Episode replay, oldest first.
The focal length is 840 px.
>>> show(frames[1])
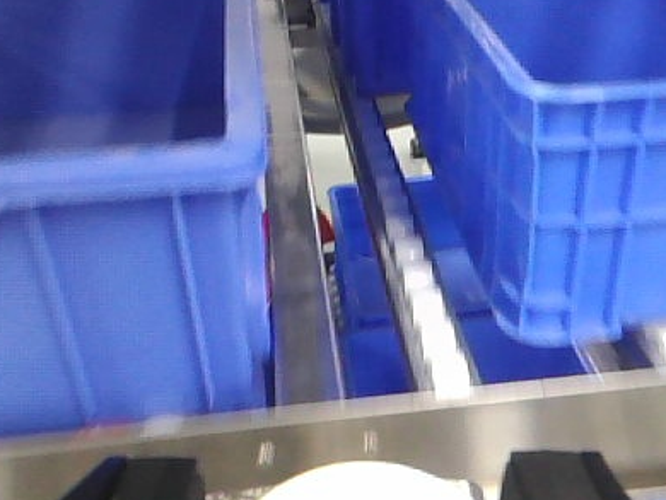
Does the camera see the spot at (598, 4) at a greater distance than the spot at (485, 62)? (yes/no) yes
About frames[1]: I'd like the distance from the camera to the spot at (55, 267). Roughly 39.5 cm.
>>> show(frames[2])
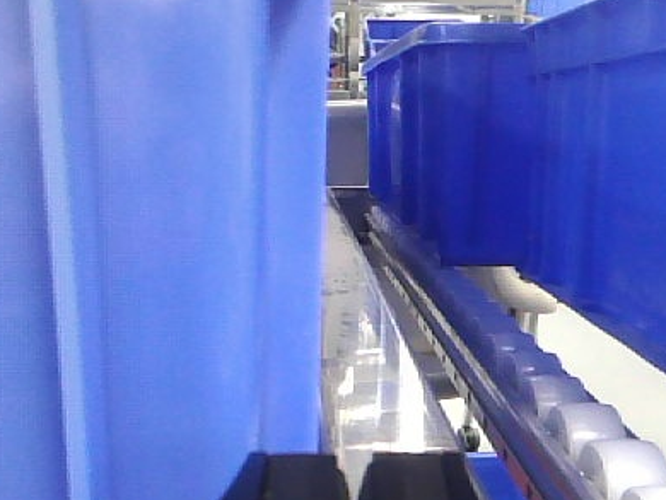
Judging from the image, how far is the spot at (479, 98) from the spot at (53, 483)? Roughly 46.8 cm in a straight line.
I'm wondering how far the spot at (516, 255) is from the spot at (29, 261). ~47.1 cm
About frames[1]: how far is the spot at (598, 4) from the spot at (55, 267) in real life My estimate is 61.9 cm.
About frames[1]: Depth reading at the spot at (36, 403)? 44.4 cm, roughly.
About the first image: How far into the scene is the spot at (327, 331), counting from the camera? The spot at (327, 331) sits about 50.8 cm away.
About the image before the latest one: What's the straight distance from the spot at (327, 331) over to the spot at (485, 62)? 18.9 cm
